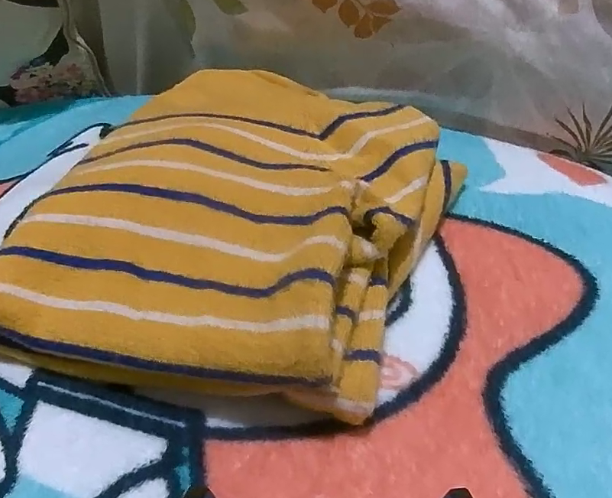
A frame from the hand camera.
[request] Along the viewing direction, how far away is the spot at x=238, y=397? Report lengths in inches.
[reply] 7.5 inches
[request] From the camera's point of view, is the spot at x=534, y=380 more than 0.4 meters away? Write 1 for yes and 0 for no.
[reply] 0
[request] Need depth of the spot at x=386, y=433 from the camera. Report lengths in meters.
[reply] 0.177 meters
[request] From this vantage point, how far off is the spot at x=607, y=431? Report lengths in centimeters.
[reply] 17.1 centimeters
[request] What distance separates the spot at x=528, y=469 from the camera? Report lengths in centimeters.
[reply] 16.1 centimeters
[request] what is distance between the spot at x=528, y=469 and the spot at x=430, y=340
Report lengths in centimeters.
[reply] 7.6 centimeters
